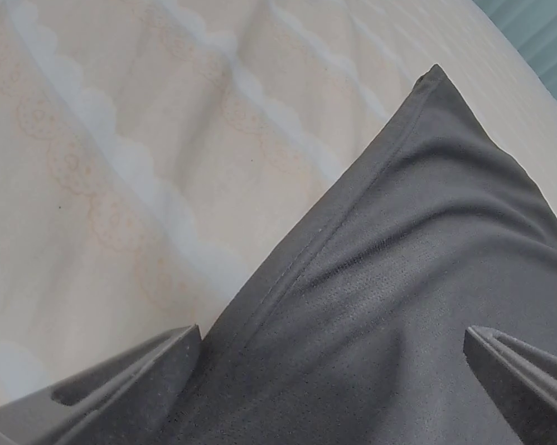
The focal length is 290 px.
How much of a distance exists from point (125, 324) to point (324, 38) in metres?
0.21

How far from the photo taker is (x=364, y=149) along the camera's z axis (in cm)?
16.0

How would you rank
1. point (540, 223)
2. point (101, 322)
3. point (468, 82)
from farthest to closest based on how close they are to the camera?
point (468, 82) → point (540, 223) → point (101, 322)

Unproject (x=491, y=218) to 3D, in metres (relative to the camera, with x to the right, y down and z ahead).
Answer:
(0.154, 0.000, 0.176)

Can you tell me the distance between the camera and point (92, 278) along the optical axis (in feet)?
0.30

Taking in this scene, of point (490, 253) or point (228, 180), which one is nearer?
point (228, 180)

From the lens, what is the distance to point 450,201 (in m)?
0.16

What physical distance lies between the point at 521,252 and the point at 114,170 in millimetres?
262

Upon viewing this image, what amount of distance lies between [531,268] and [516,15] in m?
1.49

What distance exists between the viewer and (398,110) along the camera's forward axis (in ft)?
0.61

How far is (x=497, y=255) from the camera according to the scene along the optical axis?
0.17 metres

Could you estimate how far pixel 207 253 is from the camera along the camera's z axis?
11.1cm

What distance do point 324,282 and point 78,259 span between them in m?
0.09

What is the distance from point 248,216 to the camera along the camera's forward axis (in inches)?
4.82

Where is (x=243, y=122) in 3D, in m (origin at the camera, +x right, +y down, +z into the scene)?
(-0.018, -0.048, 0.137)

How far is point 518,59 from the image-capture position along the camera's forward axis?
26.69 inches

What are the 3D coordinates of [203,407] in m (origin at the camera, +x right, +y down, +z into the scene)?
(-0.027, 0.062, 0.089)

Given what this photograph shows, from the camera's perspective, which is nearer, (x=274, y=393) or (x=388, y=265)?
(x=274, y=393)

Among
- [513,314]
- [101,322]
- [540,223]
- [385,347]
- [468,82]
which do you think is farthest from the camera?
[468,82]

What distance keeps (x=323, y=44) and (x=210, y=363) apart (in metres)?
0.21

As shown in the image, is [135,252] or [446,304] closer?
[135,252]

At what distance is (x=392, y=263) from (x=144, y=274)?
10.8cm

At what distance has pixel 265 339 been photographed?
0.339ft
